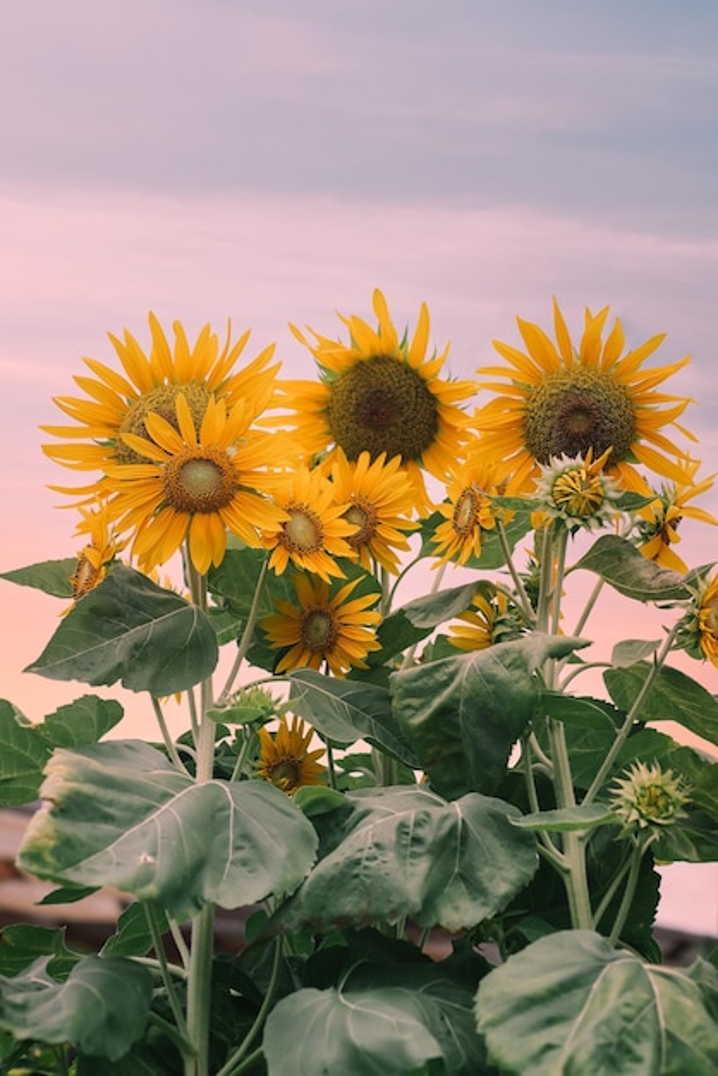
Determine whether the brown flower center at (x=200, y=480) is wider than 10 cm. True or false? false
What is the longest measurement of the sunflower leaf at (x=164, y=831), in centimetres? Around 19 cm long.
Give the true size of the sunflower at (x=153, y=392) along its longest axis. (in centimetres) Roughly 20 cm.
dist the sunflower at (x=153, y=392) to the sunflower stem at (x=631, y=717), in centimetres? Close to 45 cm.
